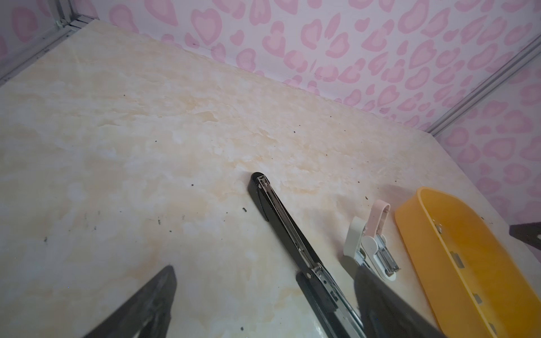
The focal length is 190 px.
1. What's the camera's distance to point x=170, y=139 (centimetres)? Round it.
about 30 centimetres
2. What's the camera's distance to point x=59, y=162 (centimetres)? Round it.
about 22 centimetres
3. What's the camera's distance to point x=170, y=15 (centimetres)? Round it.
about 45 centimetres
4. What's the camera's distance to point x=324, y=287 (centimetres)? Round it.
about 22 centimetres
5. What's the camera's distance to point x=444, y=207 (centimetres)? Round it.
about 38 centimetres
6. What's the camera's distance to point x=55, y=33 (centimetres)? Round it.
about 39 centimetres
